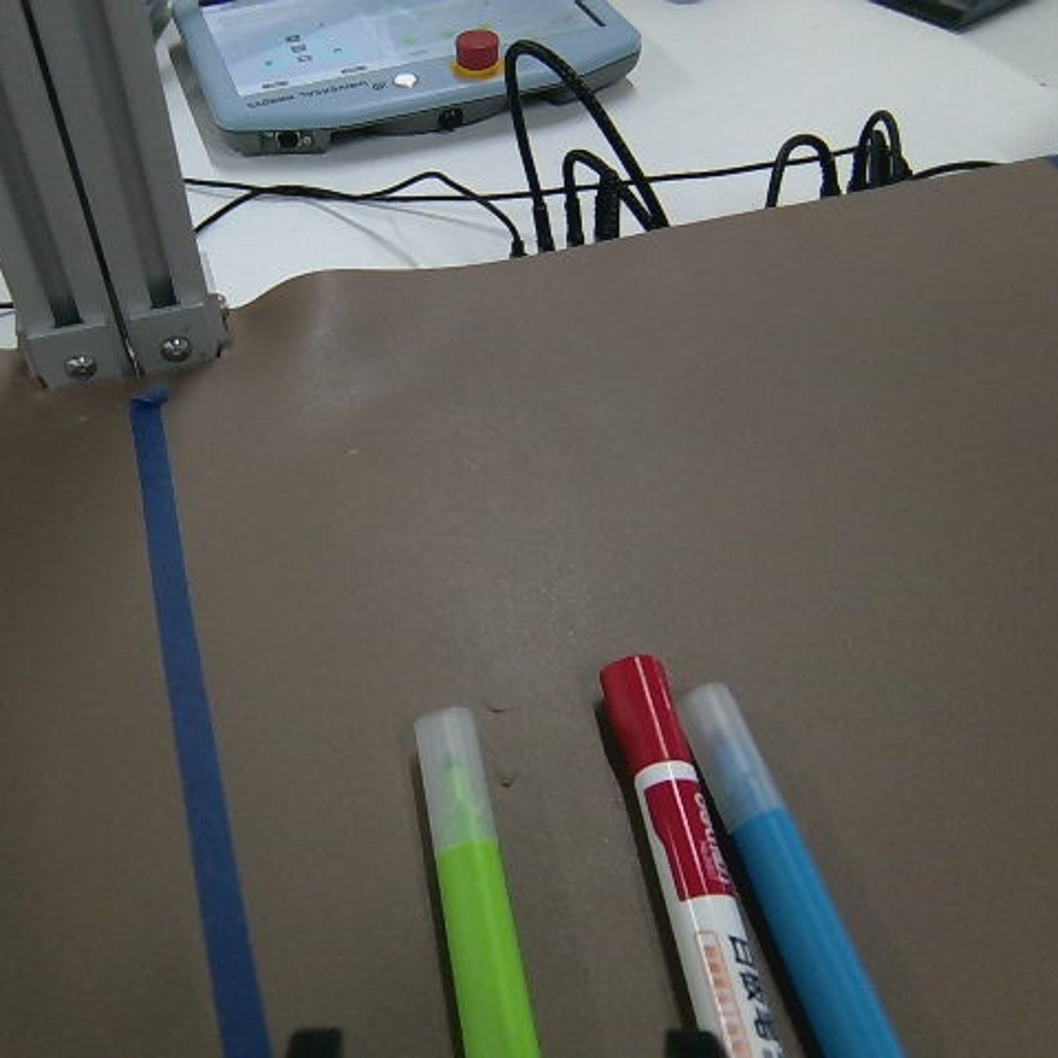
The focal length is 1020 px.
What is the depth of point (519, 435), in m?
0.34
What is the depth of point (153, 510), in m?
0.32
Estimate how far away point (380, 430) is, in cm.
34.2
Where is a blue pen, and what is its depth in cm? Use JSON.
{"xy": [838, 997], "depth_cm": 21.1}
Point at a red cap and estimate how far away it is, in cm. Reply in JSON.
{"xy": [642, 717], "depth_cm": 25.5}
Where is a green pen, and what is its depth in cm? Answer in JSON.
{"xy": [490, 986], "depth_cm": 21.9}
